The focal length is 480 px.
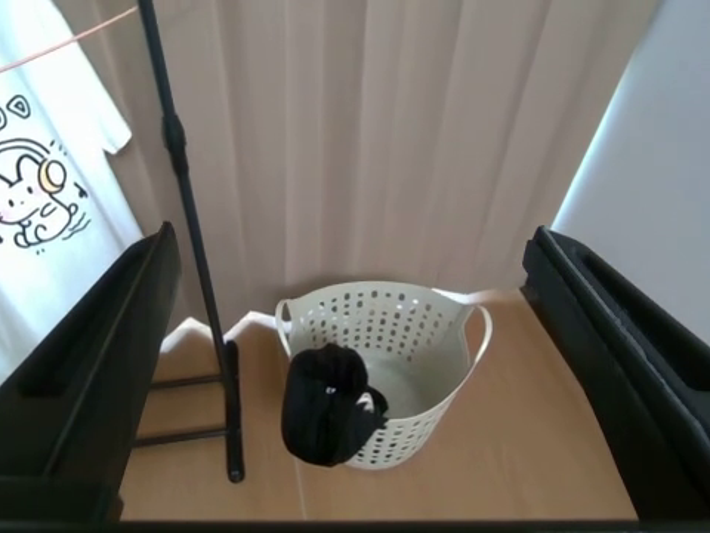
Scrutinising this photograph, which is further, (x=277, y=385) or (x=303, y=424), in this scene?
(x=277, y=385)

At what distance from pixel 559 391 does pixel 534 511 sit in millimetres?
360

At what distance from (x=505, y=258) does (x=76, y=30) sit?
4.096ft

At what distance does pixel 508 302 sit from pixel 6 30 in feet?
4.786

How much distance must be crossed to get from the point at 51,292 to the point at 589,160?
4.254 feet

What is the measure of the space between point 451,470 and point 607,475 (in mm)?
385

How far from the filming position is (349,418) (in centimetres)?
87.7

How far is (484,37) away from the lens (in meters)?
0.984

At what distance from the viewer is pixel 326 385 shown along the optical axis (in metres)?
0.935

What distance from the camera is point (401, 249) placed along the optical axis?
4.444 feet

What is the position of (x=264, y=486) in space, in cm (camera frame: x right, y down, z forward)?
(-21.8, 52.1, 112.4)

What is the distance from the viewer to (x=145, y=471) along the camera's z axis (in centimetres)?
112.5

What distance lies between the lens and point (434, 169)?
1.189 m

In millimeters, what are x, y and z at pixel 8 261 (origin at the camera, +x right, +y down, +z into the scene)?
(-564, -9, 734)

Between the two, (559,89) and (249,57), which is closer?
(249,57)

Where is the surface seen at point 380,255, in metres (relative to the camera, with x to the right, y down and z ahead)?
(0.067, -0.033, 1.347)

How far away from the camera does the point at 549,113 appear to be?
117.2 centimetres

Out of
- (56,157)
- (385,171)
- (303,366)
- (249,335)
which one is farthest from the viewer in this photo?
(249,335)

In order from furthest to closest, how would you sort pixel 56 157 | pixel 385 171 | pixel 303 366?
pixel 385 171, pixel 303 366, pixel 56 157

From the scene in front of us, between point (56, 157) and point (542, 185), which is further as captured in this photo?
point (542, 185)

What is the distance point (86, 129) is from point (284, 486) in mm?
879

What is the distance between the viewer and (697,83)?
39.32 inches

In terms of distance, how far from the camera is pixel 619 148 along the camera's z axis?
3.962ft
